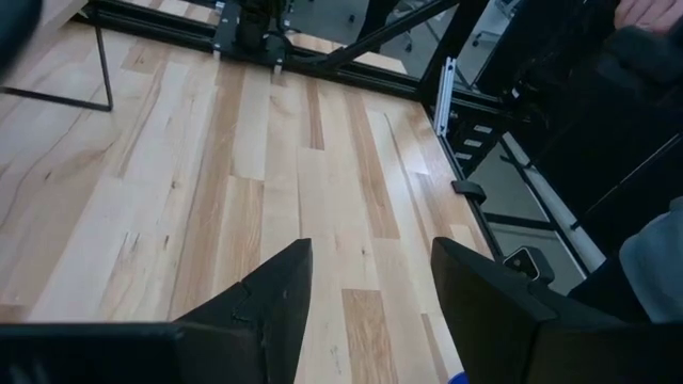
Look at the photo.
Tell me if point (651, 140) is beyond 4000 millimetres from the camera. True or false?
false
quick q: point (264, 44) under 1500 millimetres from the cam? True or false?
true
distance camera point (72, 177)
about 366 millimetres
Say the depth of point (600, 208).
about 2184 millimetres
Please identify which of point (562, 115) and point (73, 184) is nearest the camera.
point (73, 184)
